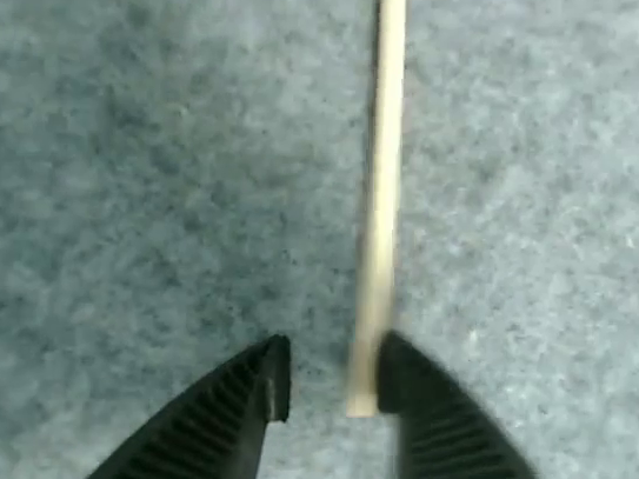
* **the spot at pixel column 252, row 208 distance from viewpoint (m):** 0.118
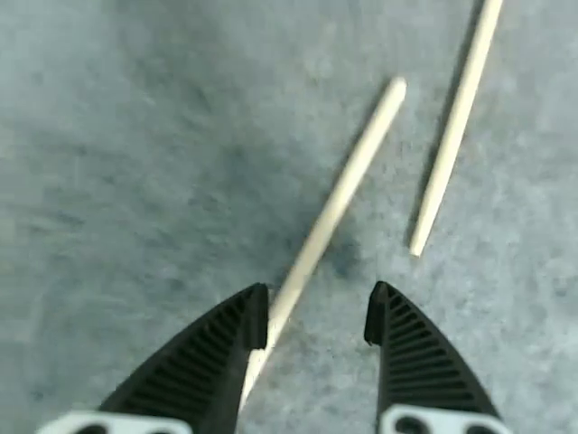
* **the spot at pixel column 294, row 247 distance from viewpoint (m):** 0.138
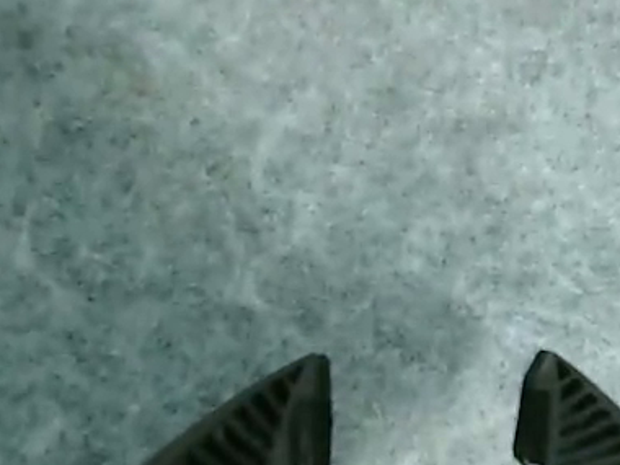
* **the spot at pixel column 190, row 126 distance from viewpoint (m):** 0.159
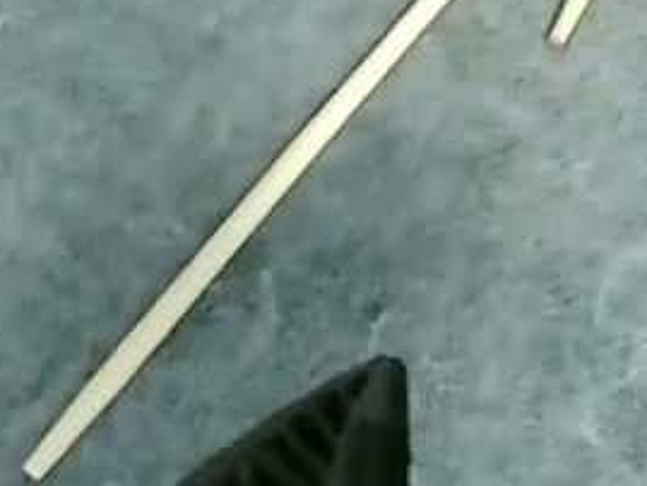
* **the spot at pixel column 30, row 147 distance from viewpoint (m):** 0.243
